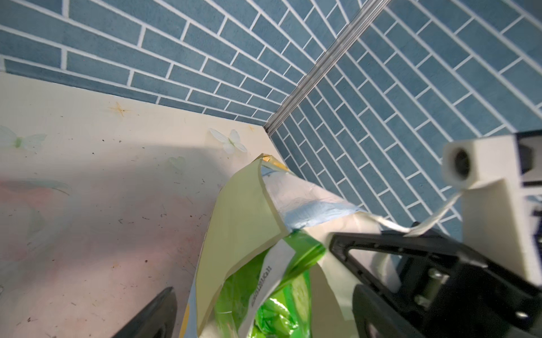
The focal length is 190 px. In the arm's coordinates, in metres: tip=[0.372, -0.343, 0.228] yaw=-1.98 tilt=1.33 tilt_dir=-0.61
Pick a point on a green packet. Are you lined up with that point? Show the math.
Green packet: at (271, 270)
Spot straight below the gripper: below the image
Offset right in the image ≈ 0.007 m
Offset up in the image ≈ 0.013 m
Image right, in the arm's axes = (cos(yaw), sin(yaw)) = (cos(-1.98), sin(-1.98)) = (-0.398, -0.917)
Image up, in the arm's axes = (-sin(yaw), cos(yaw)) = (0.917, -0.398)
Move = offset right × image right + offset up × image up = 0.007 × (-0.398, -0.917) + 0.013 × (0.917, -0.398) = (0.009, -0.012) m
Goal = tip + move = (0.372, -0.343) + (0.009, -0.012) = (0.381, -0.355) m
Length of the move = √(0.009² + (-0.012)²) = 0.015 m
Lined up (within 0.02 m)? 0.015 < 0.02, so yes
